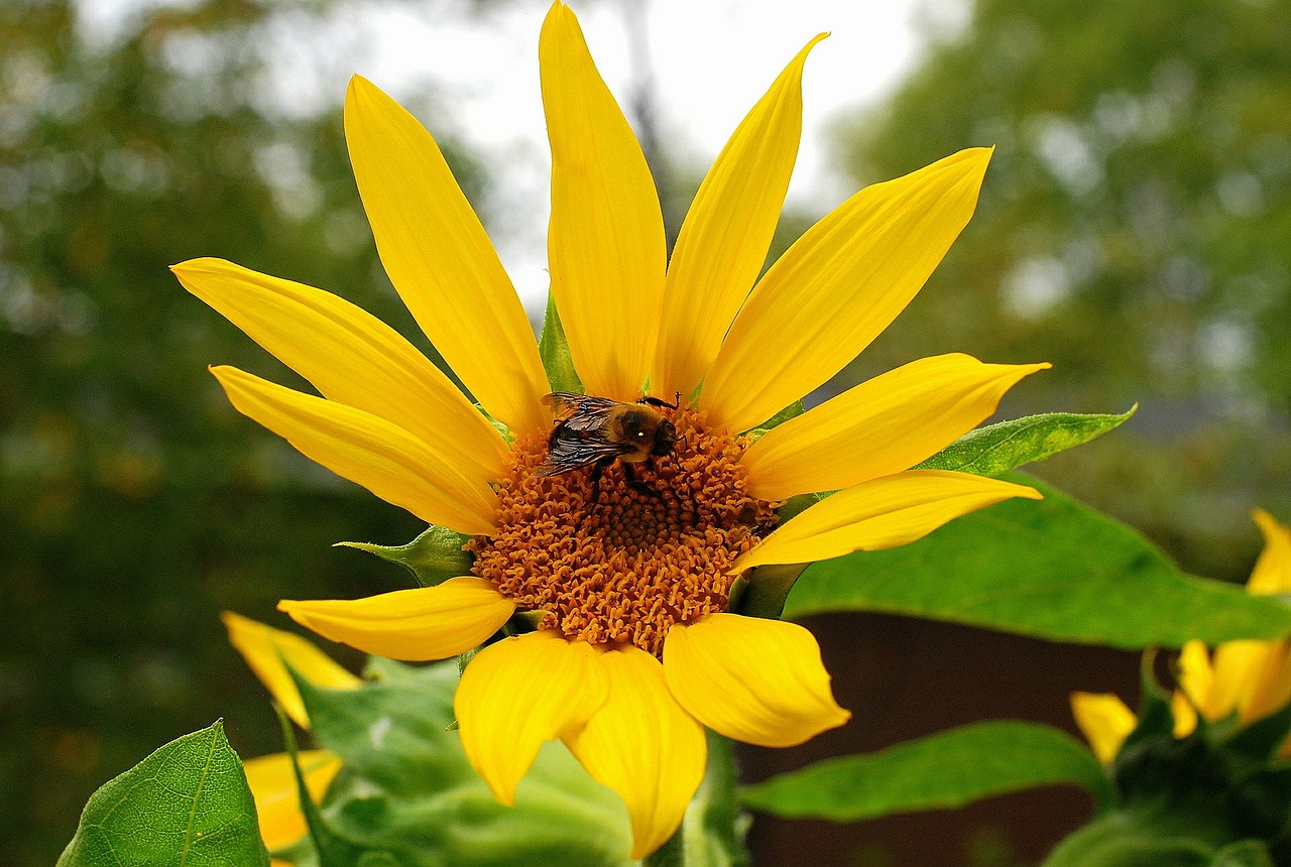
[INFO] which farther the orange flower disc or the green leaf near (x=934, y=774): The green leaf.
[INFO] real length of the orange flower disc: 1.4 in.
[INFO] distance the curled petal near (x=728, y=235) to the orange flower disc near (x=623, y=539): 1.6 in.
